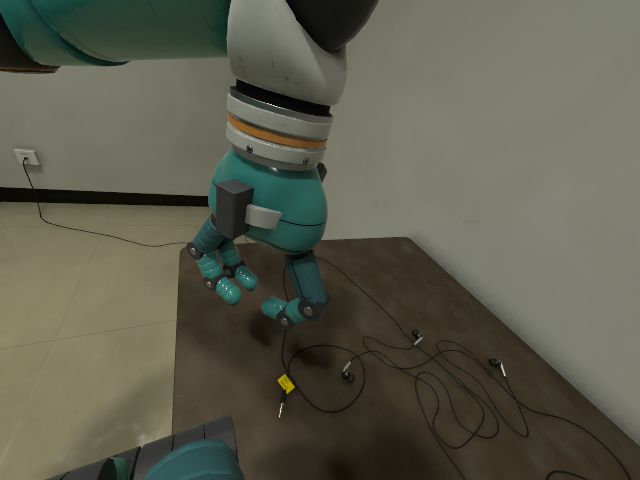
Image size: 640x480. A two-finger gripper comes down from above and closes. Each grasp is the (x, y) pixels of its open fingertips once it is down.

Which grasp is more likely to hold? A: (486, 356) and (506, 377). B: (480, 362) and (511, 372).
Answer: B

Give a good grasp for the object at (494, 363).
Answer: [[479, 361], [512, 373]]

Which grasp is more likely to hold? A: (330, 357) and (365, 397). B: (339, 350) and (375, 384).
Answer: A

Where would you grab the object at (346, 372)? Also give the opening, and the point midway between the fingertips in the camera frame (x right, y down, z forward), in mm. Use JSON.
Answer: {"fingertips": [[334, 368], [361, 380]], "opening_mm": 40, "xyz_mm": [38, 186, 327]}

